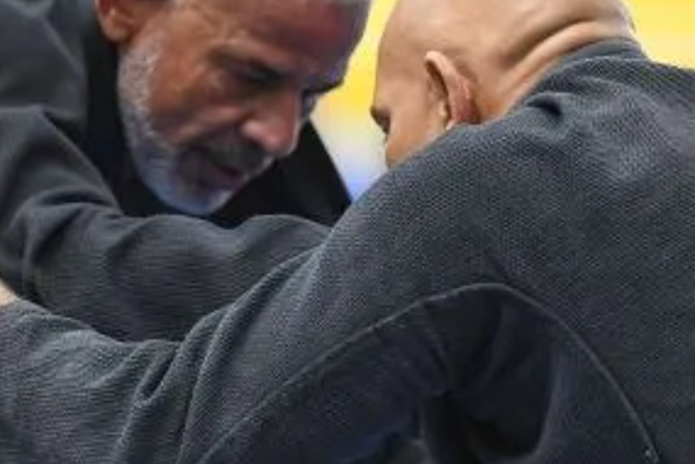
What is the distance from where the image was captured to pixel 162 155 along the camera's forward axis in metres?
4.82

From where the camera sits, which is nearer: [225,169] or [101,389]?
[101,389]

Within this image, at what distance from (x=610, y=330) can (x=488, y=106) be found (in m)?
0.48

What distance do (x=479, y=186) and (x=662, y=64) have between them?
37 centimetres

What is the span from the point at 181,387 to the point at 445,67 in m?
0.45

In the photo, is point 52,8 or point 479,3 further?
point 52,8

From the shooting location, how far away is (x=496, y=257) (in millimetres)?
3491

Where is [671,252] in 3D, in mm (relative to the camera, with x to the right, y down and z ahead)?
(259, 17, 3496)

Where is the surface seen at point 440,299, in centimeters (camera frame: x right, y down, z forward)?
(7, 5, 349)

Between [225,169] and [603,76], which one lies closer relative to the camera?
[603,76]

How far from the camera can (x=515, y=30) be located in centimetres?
392

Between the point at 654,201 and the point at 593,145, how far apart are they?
0.27ft

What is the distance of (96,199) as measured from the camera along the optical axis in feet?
14.1

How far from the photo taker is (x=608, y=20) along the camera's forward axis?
156 inches

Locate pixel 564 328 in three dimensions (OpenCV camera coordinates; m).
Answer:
(0.17, 0.08, 3.48)

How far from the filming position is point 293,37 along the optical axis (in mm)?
4686

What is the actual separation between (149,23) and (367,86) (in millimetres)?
11484

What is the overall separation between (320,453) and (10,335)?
0.40 meters

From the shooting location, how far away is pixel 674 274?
3486mm

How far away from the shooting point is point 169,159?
484 cm

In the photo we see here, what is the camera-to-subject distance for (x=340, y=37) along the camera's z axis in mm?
4752
